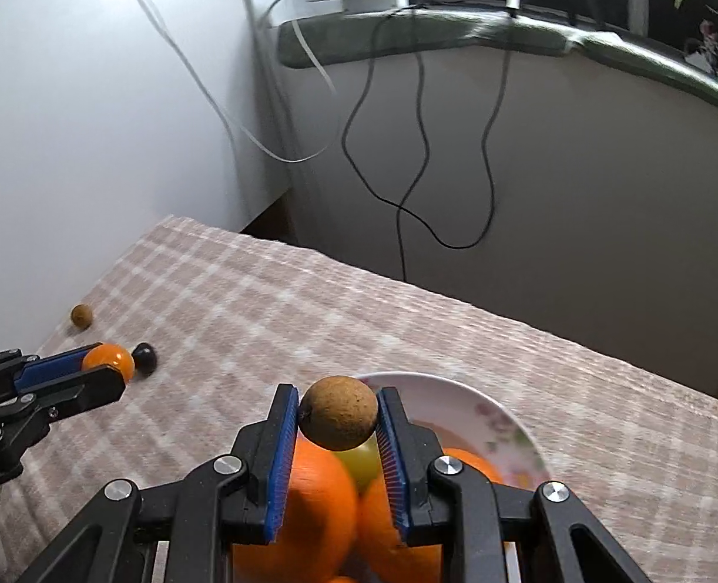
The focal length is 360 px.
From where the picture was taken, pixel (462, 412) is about 190mm away.
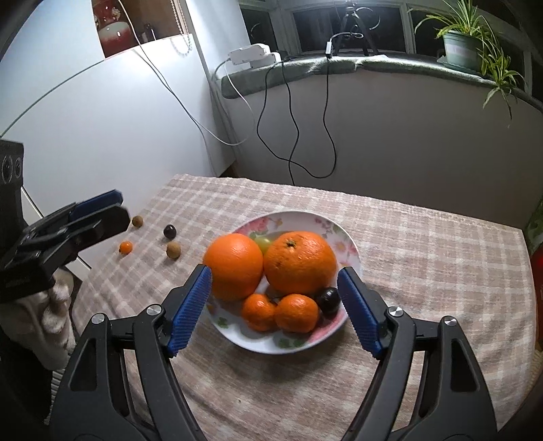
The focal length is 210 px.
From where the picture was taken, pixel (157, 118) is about 462mm away.
